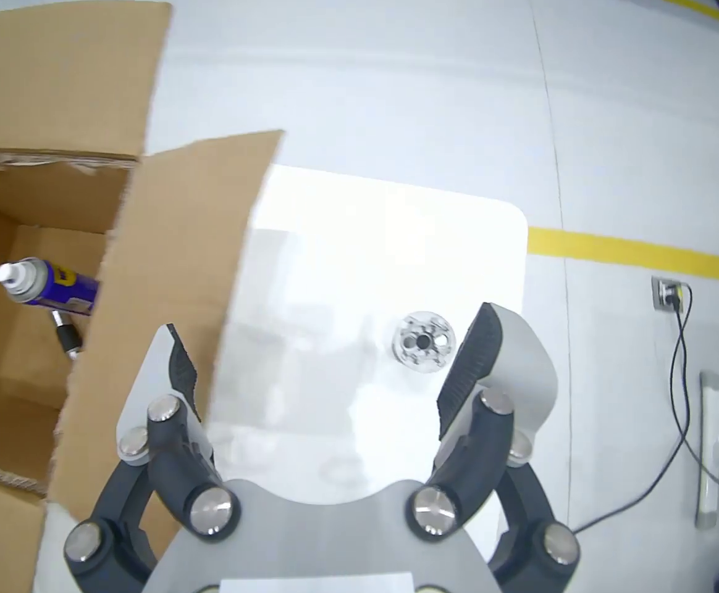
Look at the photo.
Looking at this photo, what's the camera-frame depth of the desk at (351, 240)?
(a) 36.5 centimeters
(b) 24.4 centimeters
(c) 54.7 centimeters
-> (a)
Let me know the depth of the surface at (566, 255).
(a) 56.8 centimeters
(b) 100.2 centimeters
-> (b)
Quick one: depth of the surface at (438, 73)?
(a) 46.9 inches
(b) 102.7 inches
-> (a)
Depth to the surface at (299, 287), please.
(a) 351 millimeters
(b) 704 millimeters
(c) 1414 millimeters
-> (a)
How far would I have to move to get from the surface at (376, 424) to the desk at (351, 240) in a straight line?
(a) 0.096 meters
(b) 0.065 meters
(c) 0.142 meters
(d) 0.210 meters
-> (d)
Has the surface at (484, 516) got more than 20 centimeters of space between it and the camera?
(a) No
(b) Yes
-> (b)
